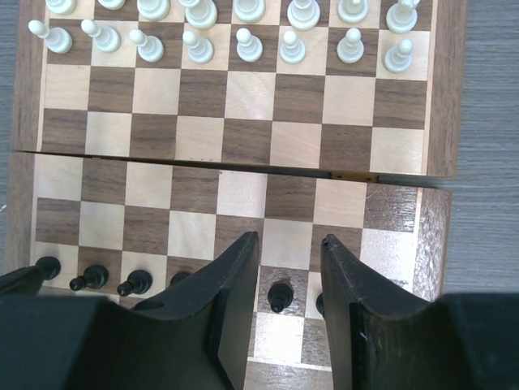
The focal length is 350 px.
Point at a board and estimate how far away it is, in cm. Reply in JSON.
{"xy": [323, 114], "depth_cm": 21.5}
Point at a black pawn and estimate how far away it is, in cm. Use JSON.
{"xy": [137, 284], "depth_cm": 21.9}
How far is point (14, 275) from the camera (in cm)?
18.9
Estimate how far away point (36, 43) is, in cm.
22.9
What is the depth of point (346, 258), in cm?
11.0
